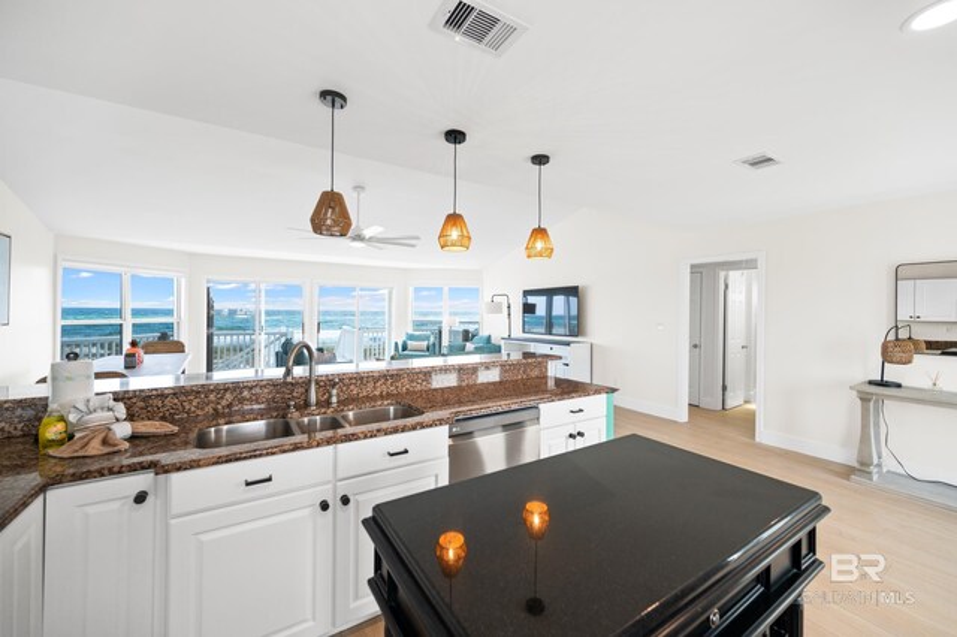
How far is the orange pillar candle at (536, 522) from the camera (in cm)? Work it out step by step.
Edge pixels: (536, 499), (536, 540)
Physical span ≈ 9.3 cm
Span in pixels = 540 - 499 = 41 px
Focal length ≈ 390 px
Distance from the camera = focal length * physical span / span in pixels = 390 * 9.3 / 41 = 88.5 cm
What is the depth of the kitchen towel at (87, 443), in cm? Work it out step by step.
Edge pixels: (45, 453), (127, 441)
Physical span ≈ 28.6 cm
Span in pixels = sqrt((127 - 45)^2 + (453 - 441)^2) = 83 px
Distance from the camera = focal length * physical span / span in pixels = 390 * 28.6 / 83 = 134.4 cm
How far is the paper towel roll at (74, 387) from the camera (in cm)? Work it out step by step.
Edge pixels: (65, 360), (65, 415)
Physical span ≈ 20.9 cm
Span in pixels = 415 - 360 = 55 px
Distance from the camera = focal length * physical span / span in pixels = 390 * 20.9 / 55 = 148.2 cm
